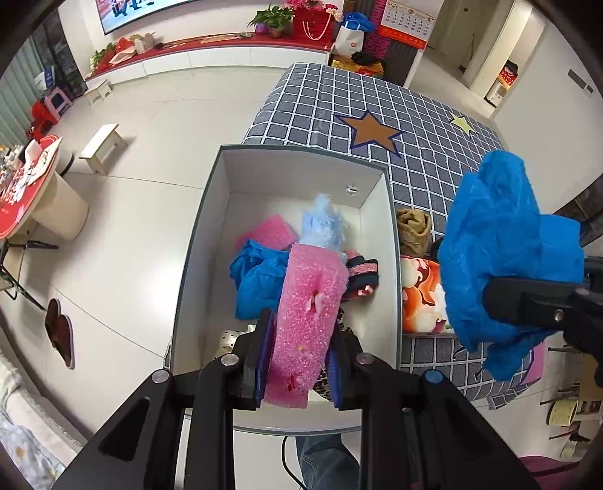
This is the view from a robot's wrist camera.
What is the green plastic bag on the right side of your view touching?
The bag there is blue, not green; it's touching a black gripper.
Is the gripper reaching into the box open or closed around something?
Its jaws are partly open, with the long pink item between them.
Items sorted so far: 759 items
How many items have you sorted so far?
I have sorted 759 items so far.
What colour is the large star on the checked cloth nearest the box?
The large star is brown.
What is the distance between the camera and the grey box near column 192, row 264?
It's 7.8 in away.
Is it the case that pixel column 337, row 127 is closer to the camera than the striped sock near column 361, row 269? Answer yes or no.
No
